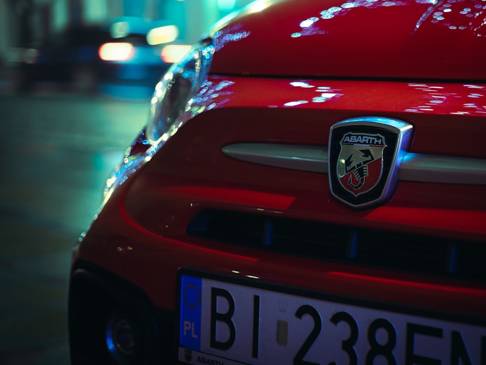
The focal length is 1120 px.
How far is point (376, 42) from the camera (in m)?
1.756
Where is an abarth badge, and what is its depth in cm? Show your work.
Location: (366, 159)
Edges: (346, 203), (385, 118)
Apparent span = √((385 − 346)² + (203 − 118)²) = 94 px
True span ≈ 14.2 cm
Depth = focal length × true span ÷ apparent span = 1120 × 14.2 ÷ 94 = 169.2 cm
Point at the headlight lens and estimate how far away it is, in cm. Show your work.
Location: (178, 89)
Edges: (147, 138), (209, 40)
Apparent span = √((209 − 147)² + (138 − 40)²) = 116 px
True span ≈ 19.1 cm
Depth = focal length × true span ÷ apparent span = 1120 × 19.1 ÷ 116 = 184.4 cm
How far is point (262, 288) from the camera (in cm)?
172.5
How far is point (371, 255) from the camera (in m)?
1.710
